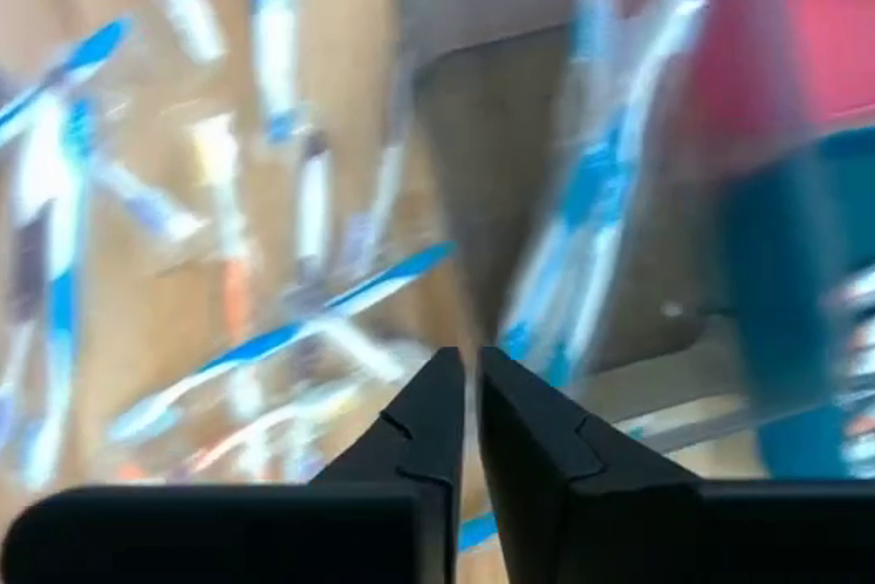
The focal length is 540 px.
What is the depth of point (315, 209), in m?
0.26
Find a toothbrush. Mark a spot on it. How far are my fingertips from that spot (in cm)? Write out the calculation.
Where the fingertips would meet: pixel (481, 374), depth ≈ 10.9 cm
Toothbrush: pixel (274, 20), depth ≈ 25.4 cm
Forward = object depth - fingertip depth = 25.4 - 10.9 = 14.5 cm
Right of the fingertips ≈ -8.3 cm
Down from the fingertips ≈ -14.2 cm
Distance = sqrt(forward^2 + right^2 + down^2) = sqrt(14.5^2 + (-8.3)^2 + (-14.2)^2) = 21.9 cm
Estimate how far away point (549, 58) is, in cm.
26.5
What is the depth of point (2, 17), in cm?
25.0
